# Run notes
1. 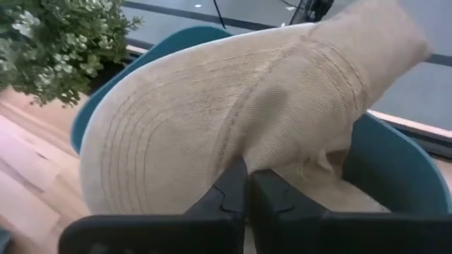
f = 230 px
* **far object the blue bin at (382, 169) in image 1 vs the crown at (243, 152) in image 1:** The blue bin
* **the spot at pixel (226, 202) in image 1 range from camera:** 2.5 inches
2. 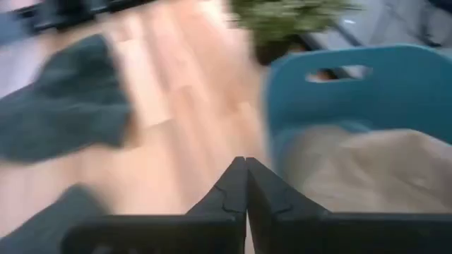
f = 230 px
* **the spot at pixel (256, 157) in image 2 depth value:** 11.9 inches
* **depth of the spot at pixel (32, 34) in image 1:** 8.1 inches
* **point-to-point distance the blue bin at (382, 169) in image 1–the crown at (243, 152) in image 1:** 6.1 inches
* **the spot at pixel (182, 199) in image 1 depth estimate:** 4.6 inches
